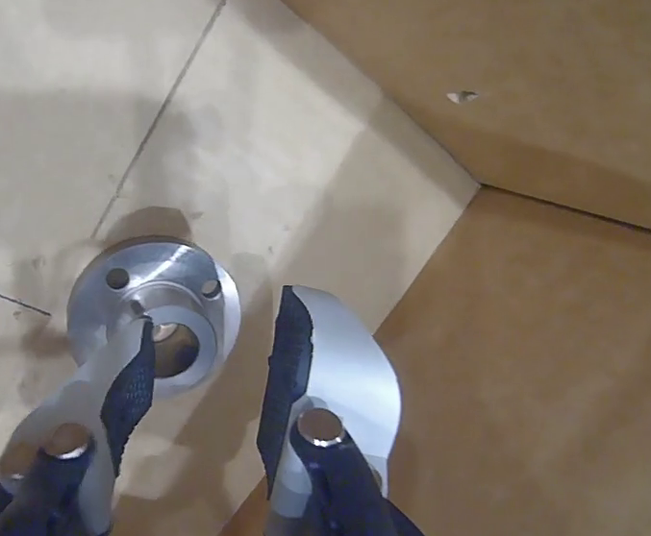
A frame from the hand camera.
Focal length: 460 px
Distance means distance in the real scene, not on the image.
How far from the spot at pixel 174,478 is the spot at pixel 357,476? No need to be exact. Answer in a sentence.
The distance is about 5 inches.
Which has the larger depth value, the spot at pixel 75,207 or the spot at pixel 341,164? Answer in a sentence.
The spot at pixel 341,164 is deeper.
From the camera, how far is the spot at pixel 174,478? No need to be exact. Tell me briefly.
7 inches or so.
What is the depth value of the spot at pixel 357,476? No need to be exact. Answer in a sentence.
Its depth is about 3 inches.
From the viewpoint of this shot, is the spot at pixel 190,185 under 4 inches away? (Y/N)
N
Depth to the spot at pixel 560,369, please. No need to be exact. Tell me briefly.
Somewhere near 6 inches.
